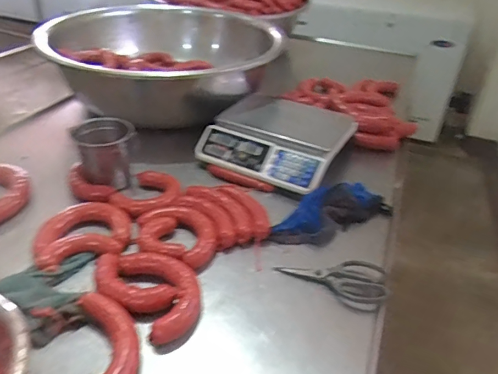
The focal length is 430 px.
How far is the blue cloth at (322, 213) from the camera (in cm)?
93.9
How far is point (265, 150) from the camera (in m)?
1.105
